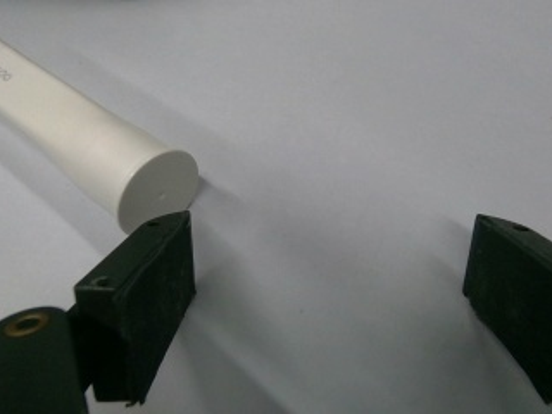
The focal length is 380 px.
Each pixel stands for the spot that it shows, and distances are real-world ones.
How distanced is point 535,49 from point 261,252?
0.14 meters

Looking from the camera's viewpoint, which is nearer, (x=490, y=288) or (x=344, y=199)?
(x=490, y=288)

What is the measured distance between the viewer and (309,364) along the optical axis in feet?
0.30

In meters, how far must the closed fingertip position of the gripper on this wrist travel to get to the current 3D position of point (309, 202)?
0.009

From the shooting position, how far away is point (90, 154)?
9.7 cm

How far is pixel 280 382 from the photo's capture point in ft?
0.30

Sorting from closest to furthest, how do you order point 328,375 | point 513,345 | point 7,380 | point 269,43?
point 7,380 < point 513,345 < point 328,375 < point 269,43

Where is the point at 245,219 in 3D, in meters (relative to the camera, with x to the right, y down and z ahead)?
(-0.009, 0.004, 0.113)

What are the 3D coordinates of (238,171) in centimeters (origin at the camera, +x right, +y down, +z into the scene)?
(-1.2, -1.1, 12.2)

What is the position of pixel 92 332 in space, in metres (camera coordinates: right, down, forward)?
(-0.029, 0.020, 0.060)

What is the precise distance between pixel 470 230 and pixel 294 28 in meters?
0.11

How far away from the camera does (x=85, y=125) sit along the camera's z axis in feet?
0.34

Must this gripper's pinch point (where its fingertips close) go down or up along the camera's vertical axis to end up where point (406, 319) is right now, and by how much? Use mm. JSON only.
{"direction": "down", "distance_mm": 23}

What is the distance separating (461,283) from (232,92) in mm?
100

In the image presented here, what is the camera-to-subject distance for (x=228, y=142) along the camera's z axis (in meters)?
0.13

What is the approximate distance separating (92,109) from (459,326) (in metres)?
0.12

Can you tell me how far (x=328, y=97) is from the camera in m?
0.14

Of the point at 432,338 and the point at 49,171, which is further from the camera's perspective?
the point at 49,171

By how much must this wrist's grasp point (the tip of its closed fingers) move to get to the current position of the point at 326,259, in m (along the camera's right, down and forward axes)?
(0.001, 0.008, -0.006)

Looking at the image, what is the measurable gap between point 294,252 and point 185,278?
1.35 inches

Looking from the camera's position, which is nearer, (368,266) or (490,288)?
(490,288)

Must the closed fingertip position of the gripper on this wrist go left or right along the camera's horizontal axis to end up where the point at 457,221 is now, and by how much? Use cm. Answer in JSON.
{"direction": "right", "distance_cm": 4.1}

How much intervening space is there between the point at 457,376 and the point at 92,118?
11.6 centimetres

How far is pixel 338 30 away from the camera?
155 mm

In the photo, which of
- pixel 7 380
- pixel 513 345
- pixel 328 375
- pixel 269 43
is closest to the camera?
pixel 7 380

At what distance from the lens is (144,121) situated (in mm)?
134

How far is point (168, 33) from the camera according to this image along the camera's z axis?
0.516 feet
